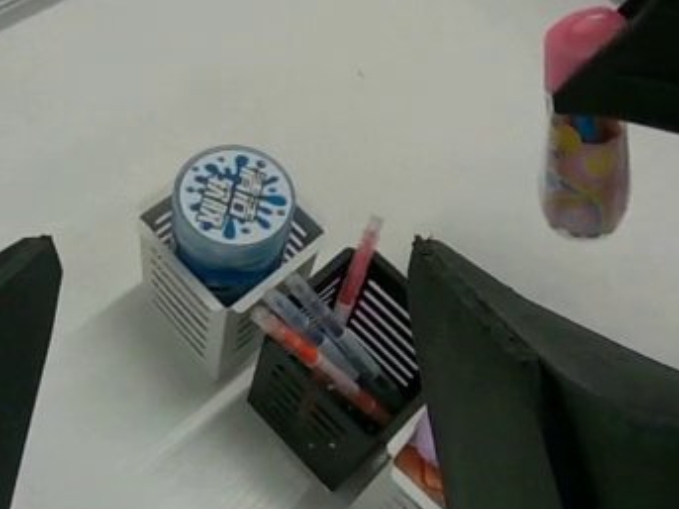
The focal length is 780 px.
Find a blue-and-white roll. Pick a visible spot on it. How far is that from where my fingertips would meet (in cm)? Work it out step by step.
Where the fingertips would meet: pixel (225, 256), depth ≈ 14.9 cm
Blue-and-white roll: pixel (234, 199), depth ≈ 40.0 cm
Ahead = object depth − fingertip depth = 40.0 − 14.9 = 25.1 cm
Right of the fingertips ≈ -0.7 cm
Down from the fingertips ≈ 0.2 cm
Distance = √(ahead² + right² + down²) = √(25.1² + (-0.7)² + 0.2²) = 25.1 cm
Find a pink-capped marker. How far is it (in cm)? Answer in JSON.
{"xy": [361, 262], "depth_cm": 42.4}
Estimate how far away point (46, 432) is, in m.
0.456
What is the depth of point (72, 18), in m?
0.658
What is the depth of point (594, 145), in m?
0.401
